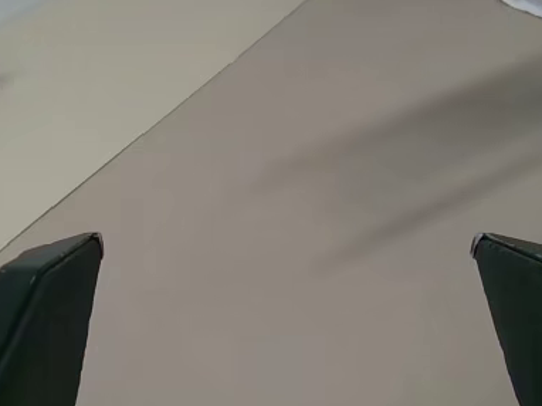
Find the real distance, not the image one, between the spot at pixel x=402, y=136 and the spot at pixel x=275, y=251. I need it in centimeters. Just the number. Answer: 14.1
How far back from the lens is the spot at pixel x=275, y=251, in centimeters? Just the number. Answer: 30.1
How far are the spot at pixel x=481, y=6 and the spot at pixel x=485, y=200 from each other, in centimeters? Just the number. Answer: 29.7
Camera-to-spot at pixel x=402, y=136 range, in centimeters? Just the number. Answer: 38.8
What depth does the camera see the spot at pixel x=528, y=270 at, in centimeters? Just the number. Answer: 8.9
